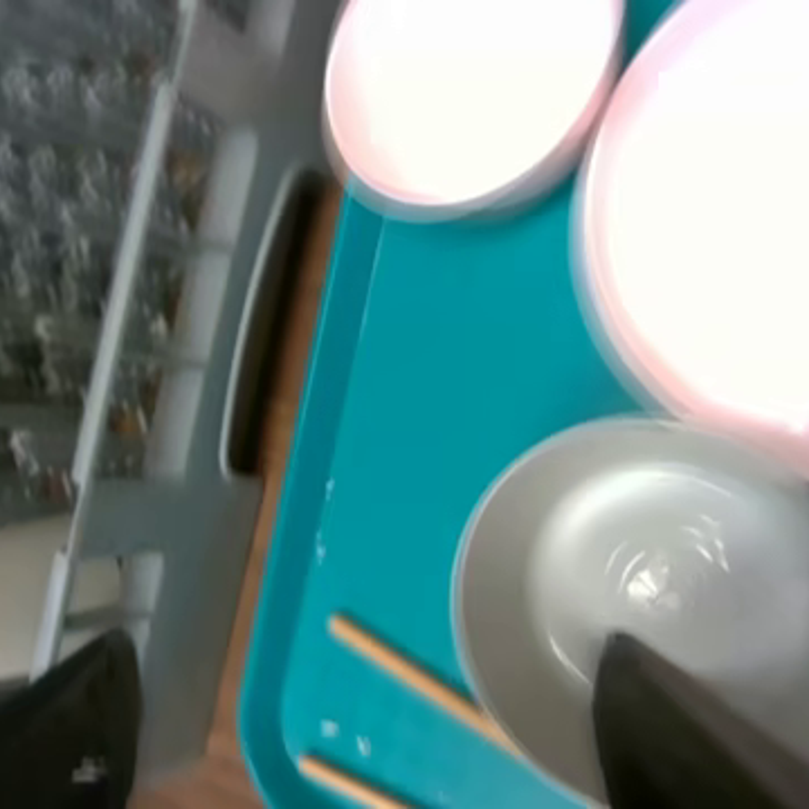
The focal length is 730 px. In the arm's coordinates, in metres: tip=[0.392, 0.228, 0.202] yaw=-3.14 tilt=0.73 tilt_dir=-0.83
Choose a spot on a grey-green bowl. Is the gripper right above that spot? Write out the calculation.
Grey-green bowl: at (686, 587)
Spot straight below the gripper: (648, 543)
Offset right in the image ≈ 0.012 m
Offset up in the image ≈ -0.015 m
Image right, in the arm's axes = (cos(yaw), sin(yaw)) = (cos(-3.14), sin(-3.14)) = (-1.000, -0.002)
Image up, in the arm's axes = (-sin(yaw), cos(yaw)) = (0.002, -1.000)
Move = offset right * image right + offset up * image up = 0.012 * (-1.000, -0.002) + (-0.015) * (0.002, -1.000) = (-0.012, 0.015) m
New position = tip + move = (0.392, 0.228) + (-0.012, 0.015) = (0.380, 0.243) m
Distance to move = sqrt((-0.012)^2 + 0.015^2) = 0.019 m
Lined up (within 0.02 m)? 0.019 < 0.02, so yes
